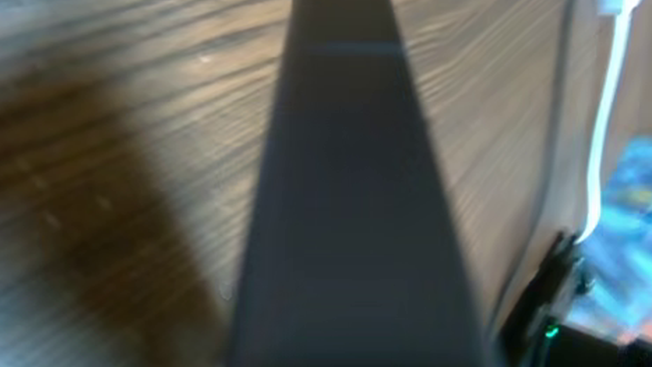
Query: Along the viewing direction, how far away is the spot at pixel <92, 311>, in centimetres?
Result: 12.0 cm.
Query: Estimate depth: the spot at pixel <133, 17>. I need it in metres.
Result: 0.112 m.
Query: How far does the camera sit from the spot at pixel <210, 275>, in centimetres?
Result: 14.9 cm.
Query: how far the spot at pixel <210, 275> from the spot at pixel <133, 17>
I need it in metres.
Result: 0.082 m.
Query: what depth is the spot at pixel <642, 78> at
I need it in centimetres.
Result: 73.4 cm.
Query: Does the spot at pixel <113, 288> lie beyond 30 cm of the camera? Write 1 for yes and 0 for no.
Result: 0
